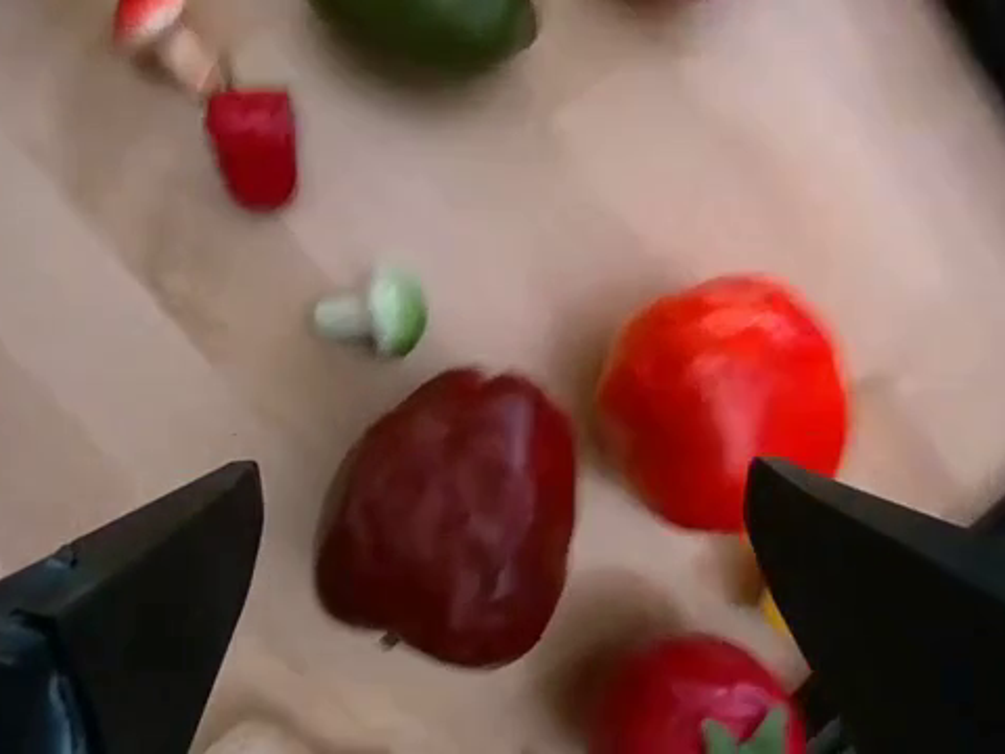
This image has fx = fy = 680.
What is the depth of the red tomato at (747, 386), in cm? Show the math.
Physical size ≈ 7.5 cm
Opposite edges: (620, 468), (830, 333)
Apparent size = √((830 - 620)² + (468 - 333)²) = 250 px
Depth = focal length · physical size / apparent size = 680 · 7.5 / 250 = 20.4 cm
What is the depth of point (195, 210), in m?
0.22
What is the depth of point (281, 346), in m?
0.23
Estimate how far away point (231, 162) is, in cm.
20.6
